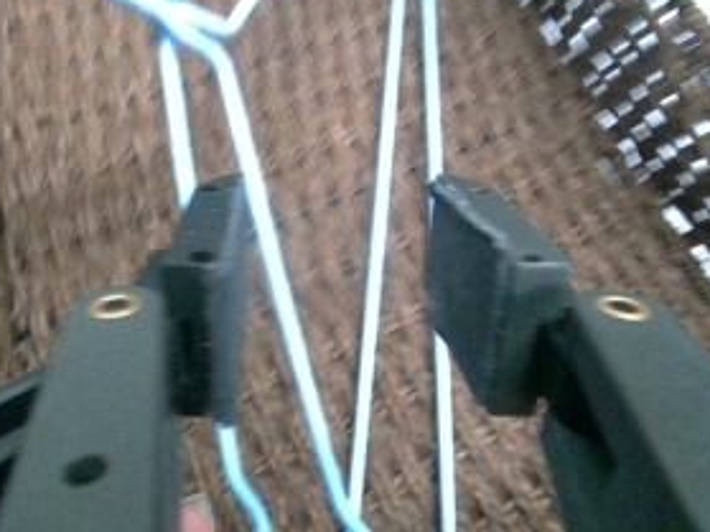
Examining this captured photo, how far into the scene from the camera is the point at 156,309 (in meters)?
0.074

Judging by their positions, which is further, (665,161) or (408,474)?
(665,161)

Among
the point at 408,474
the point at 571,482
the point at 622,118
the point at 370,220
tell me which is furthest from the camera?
the point at 622,118

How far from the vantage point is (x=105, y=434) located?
0.176 ft

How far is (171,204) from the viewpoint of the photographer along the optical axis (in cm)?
20.4

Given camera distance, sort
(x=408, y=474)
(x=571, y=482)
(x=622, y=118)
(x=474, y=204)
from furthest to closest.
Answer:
(x=622, y=118) → (x=408, y=474) → (x=474, y=204) → (x=571, y=482)

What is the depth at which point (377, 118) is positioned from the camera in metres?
0.233

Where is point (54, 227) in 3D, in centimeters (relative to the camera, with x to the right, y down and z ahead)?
(-11.0, -1.4, 19.2)

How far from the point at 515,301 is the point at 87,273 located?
16.0 centimetres

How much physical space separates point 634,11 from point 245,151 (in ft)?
0.506

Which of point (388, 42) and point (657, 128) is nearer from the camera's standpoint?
point (657, 128)

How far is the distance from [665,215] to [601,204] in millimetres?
25

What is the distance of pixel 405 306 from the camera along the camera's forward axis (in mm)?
208

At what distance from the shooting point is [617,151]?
0.801 ft

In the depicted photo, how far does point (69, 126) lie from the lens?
0.206 metres

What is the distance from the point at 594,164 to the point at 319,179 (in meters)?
0.117

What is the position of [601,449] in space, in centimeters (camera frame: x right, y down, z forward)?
(3.0, 2.3, 7.1)

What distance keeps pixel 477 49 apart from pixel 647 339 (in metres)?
0.210

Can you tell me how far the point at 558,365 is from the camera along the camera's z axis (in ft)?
0.263

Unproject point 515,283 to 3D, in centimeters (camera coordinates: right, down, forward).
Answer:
(2.3, 0.3, 8.3)

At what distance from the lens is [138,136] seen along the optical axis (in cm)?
21.0

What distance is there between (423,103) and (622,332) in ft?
0.600

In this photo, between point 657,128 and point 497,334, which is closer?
point 497,334
